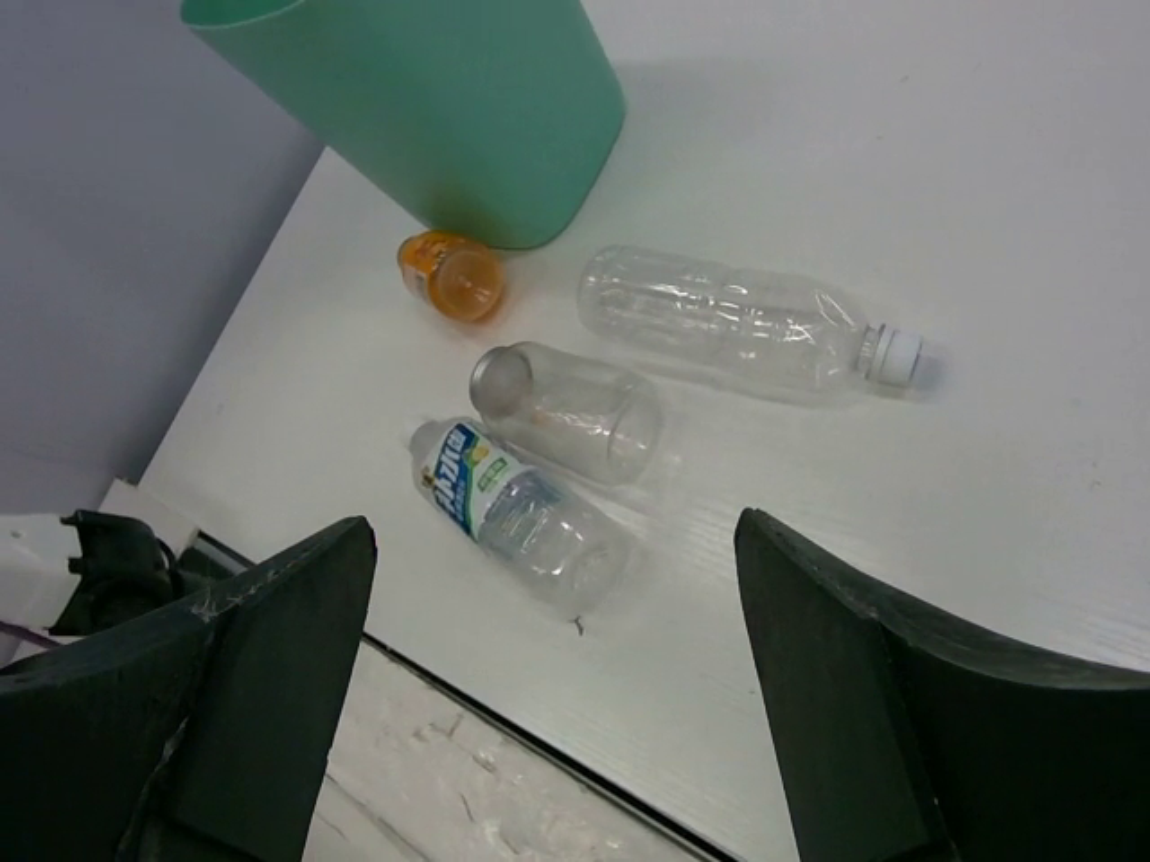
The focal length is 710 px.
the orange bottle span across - 5.9 cm
